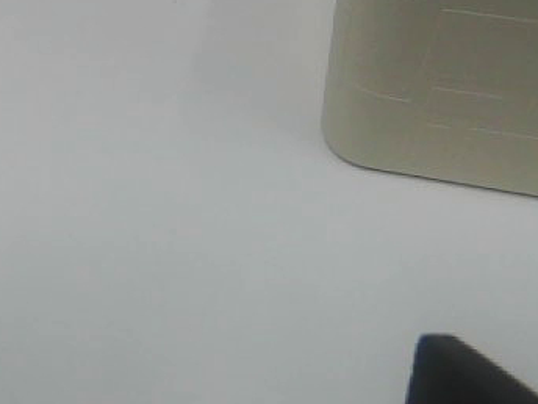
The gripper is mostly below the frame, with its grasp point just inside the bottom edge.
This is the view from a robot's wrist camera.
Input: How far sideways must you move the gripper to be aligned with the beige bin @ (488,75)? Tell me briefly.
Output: Maybe 15.8 cm to the right.
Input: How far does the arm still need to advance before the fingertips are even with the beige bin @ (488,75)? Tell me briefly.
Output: Around 27.5 cm forward.
